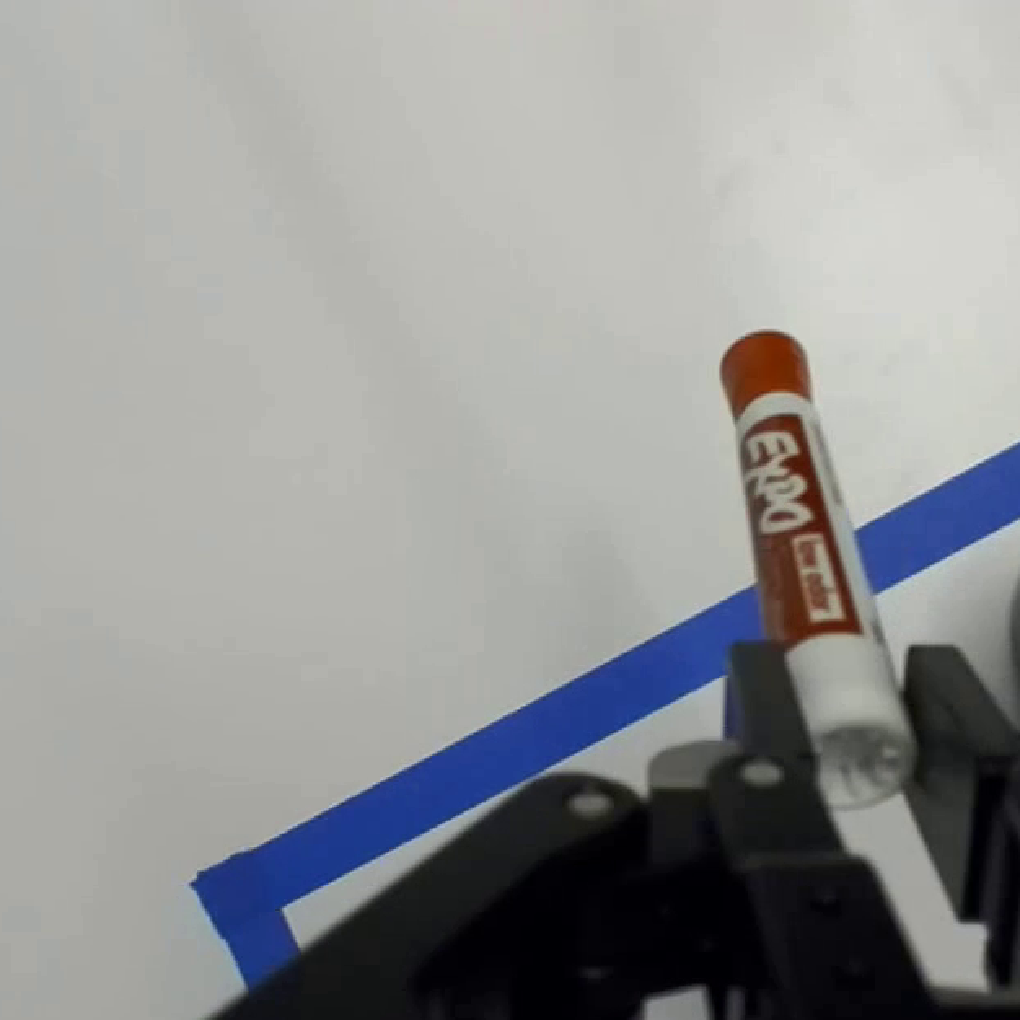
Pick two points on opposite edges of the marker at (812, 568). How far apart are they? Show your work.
True size ~ 1.7 cm
Endpoints: (756, 584), (859, 555)
Apparent size = sqrt((859 - 756)**2 + (584 - 555)**2) = 107 px
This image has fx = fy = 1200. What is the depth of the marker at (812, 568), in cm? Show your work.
Depth = focal length * true size / apparent size = 1200 * 1.7 / 107 = 19.1 cm
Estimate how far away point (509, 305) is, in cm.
45.7
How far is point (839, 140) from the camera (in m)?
0.445
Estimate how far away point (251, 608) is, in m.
0.456
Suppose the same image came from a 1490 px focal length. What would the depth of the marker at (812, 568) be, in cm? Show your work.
Depth = focal length * true size / apparent size = 1490 * 1.7 / 107 = 23.7 cm
